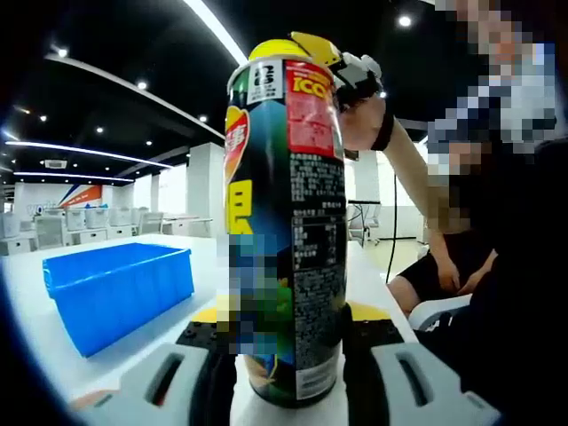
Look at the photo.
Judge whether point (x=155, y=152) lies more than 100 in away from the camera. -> yes
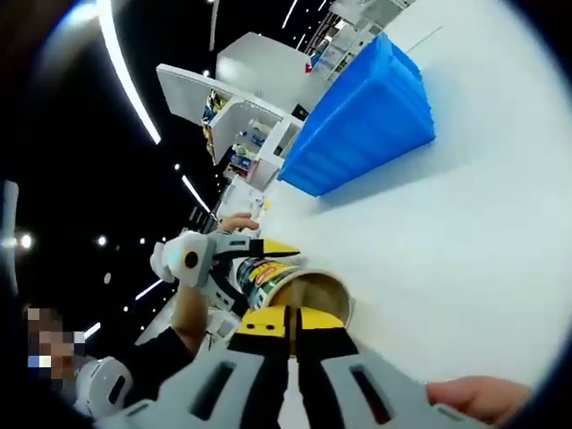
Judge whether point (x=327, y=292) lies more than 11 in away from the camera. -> no
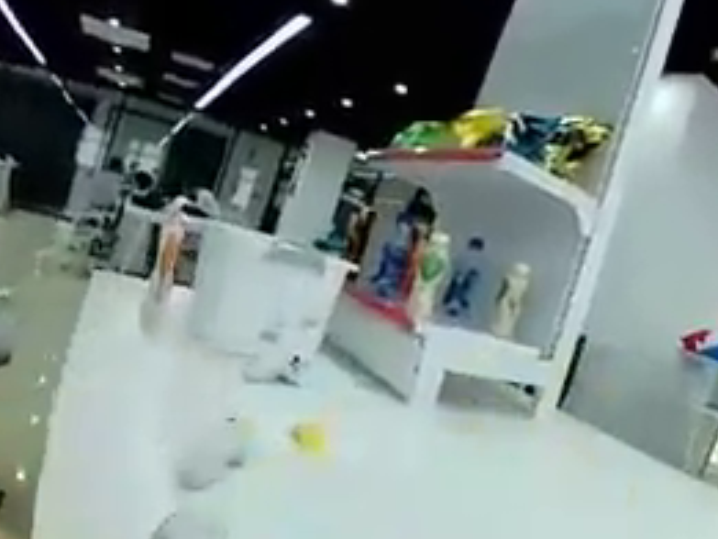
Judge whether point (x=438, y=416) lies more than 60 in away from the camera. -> no
